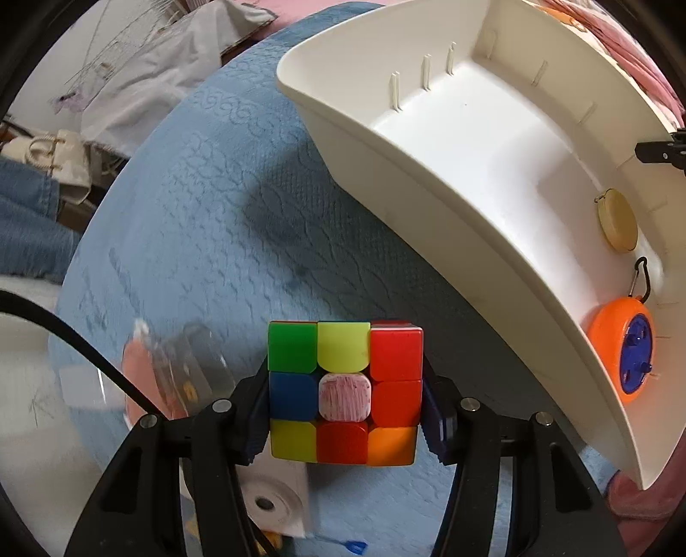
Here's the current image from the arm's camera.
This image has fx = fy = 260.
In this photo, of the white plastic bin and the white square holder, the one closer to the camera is the white plastic bin.
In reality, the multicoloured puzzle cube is 1.8 centimetres wide.
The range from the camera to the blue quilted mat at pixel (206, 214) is 16.6 centimetres.
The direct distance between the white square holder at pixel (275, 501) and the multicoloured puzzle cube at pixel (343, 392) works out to 10.8 centimetres.
